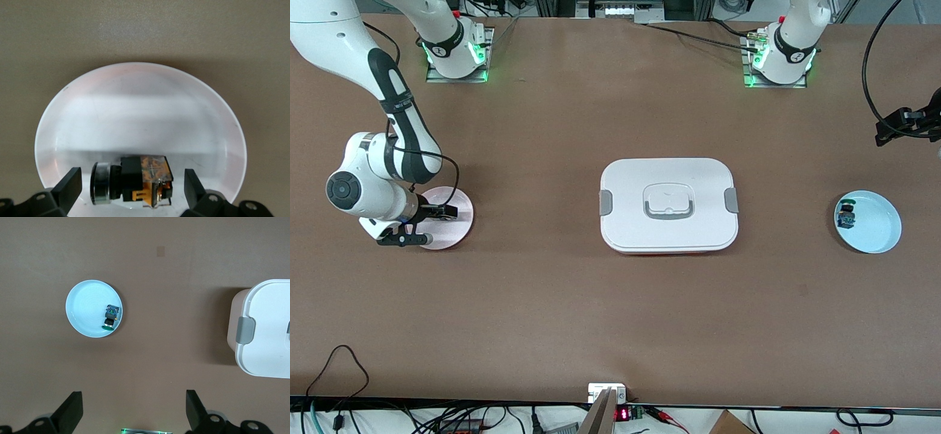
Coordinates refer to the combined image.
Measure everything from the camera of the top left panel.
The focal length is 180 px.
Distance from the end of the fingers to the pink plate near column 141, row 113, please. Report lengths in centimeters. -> 5.7
